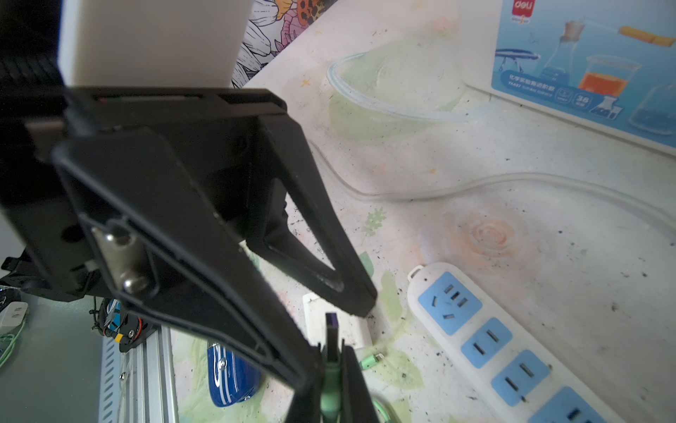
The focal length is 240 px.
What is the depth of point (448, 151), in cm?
27.1
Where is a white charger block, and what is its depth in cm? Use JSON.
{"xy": [353, 328], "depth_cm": 21.0}
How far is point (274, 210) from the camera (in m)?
0.12
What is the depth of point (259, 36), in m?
0.52
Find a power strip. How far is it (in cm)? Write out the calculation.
Position in the image: (531, 391)
Opposite edges: (477, 390), (529, 334)
Span in the image = sqrt((529 - 477)^2 + (390 - 334)^2) = 76 px
Physical span: about 5.1 cm
Depth = focal length * physical span / span in the image = 240 * 5.1 / 76 = 16.1 cm
